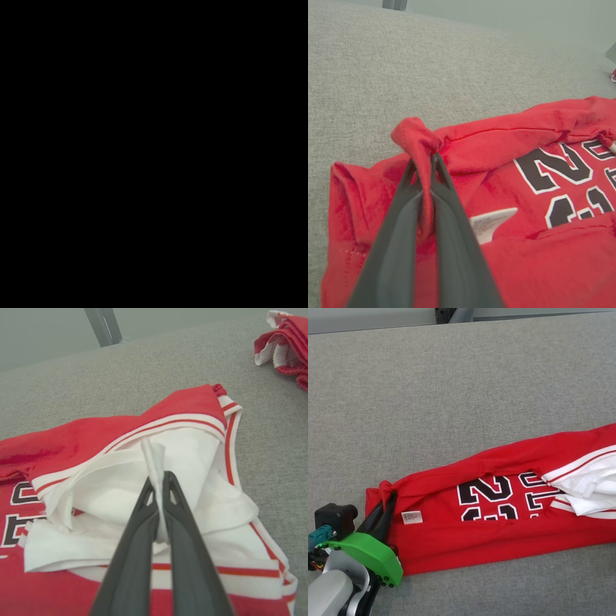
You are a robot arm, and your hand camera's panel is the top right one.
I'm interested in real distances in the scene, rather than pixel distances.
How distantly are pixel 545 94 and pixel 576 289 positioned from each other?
196 mm

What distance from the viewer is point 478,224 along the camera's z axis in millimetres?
133

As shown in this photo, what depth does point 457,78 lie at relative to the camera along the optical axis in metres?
0.21

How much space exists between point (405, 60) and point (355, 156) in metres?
0.12

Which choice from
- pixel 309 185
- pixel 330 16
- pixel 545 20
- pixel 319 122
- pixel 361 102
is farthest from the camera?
pixel 545 20

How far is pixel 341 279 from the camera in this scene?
87mm

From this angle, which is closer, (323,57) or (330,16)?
(323,57)

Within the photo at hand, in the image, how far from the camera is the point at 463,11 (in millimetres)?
631

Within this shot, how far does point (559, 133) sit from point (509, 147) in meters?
0.06

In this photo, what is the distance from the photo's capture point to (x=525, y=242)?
14.2 centimetres

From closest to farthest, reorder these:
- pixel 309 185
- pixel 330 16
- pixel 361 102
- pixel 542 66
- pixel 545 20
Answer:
pixel 309 185
pixel 361 102
pixel 330 16
pixel 542 66
pixel 545 20

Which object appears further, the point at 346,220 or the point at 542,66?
the point at 542,66

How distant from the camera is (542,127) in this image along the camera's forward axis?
19.4 cm

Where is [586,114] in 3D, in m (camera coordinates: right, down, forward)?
(0.116, -0.037, 0.221)

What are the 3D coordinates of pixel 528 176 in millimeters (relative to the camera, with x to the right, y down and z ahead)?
(49, 18, 174)

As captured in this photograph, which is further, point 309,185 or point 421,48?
point 421,48

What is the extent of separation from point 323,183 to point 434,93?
0.384 ft

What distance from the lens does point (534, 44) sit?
13.75 inches

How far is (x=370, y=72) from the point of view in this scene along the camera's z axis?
6.52 inches

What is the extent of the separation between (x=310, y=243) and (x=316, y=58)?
0.469ft

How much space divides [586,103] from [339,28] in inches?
10.25

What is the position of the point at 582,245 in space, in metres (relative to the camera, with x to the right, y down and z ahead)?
(0.081, 0.063, 0.160)

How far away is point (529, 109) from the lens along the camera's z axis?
0.712 ft
